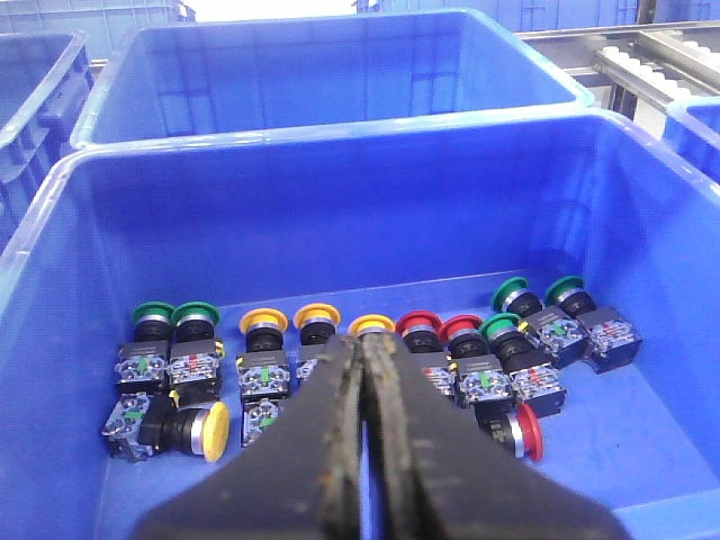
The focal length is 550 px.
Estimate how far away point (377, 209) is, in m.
0.452
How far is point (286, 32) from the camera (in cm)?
65.5
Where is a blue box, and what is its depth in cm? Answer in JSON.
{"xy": [204, 79], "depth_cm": 66.5}
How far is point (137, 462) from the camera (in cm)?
36.8
